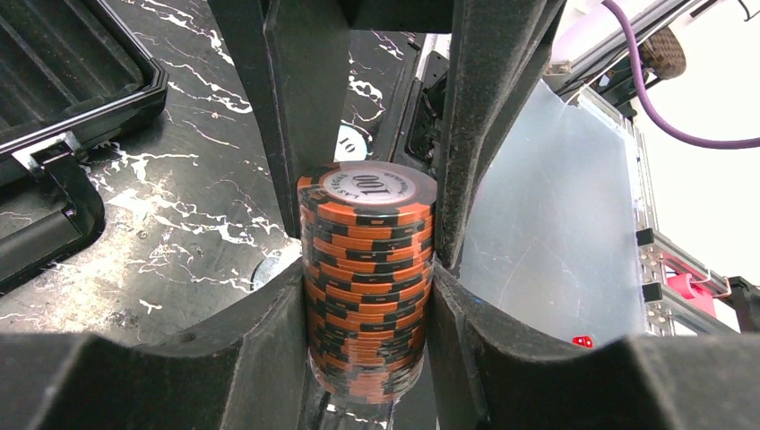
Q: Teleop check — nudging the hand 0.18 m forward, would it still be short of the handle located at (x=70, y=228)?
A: no
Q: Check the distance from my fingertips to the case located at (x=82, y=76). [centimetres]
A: The case located at (x=82, y=76) is 31.4 cm away.
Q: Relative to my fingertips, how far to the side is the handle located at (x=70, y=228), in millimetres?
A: Around 206 mm left.
